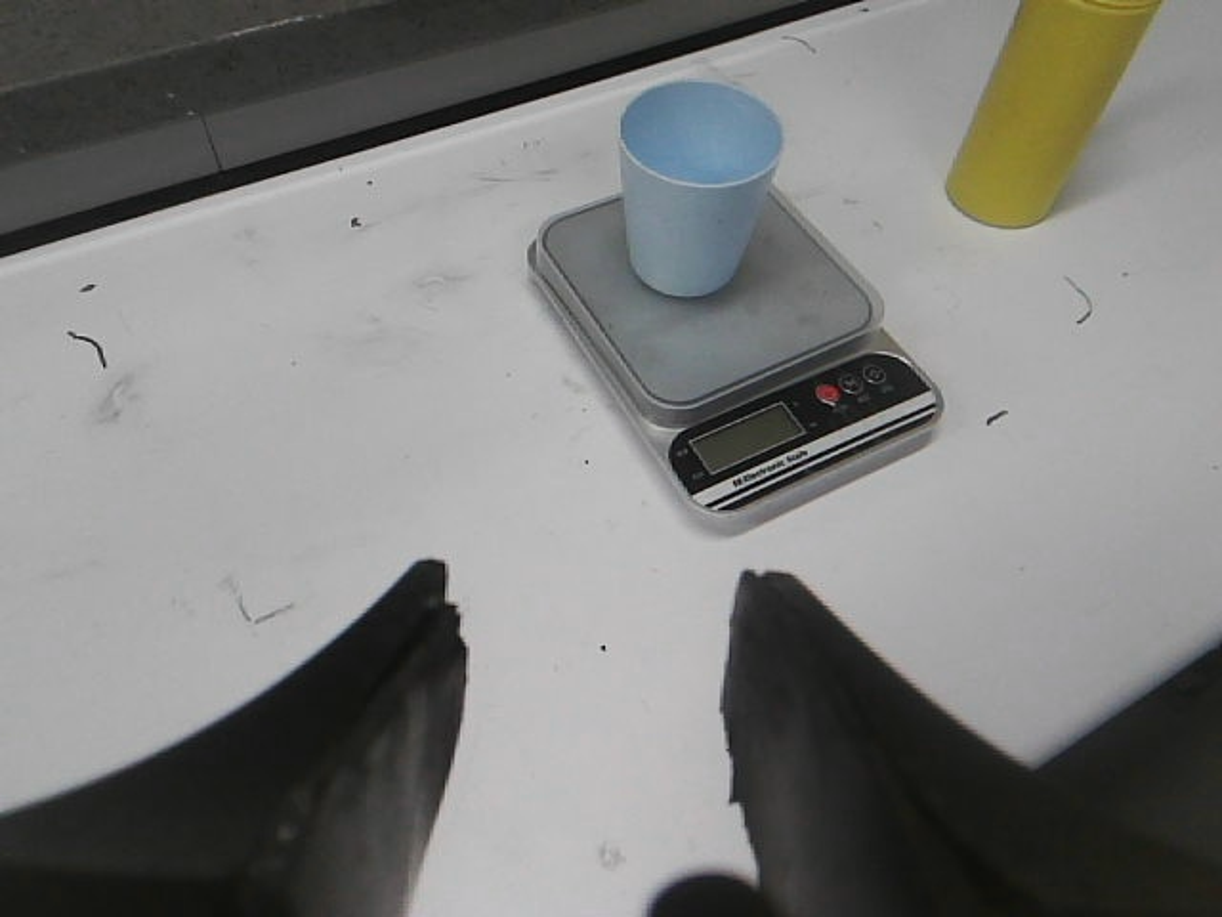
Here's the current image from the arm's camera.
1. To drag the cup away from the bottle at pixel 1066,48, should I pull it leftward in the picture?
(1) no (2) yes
(2) yes
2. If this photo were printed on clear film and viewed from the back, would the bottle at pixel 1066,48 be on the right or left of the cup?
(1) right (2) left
(2) left
